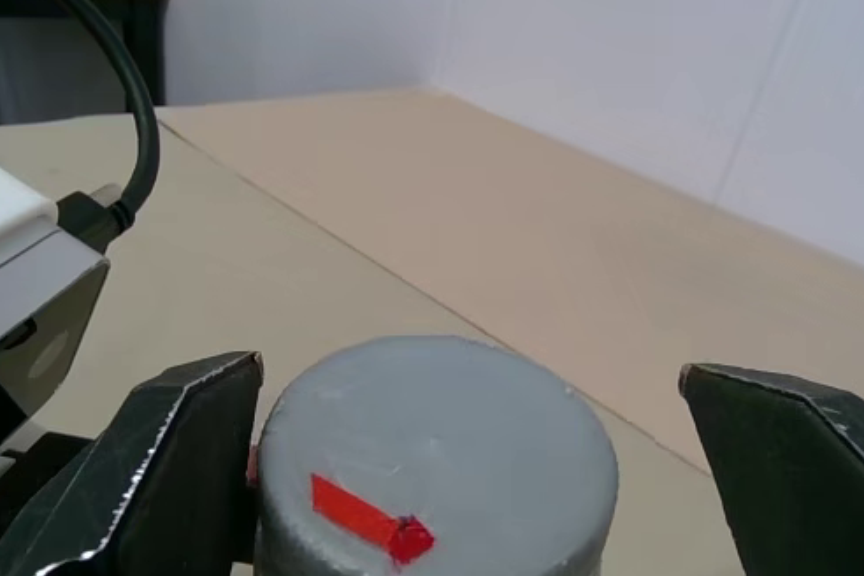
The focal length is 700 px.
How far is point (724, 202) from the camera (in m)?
0.68
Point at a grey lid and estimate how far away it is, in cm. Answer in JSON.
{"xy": [452, 432], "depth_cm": 8.7}
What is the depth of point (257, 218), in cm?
49.2
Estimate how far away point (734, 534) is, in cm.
9.0
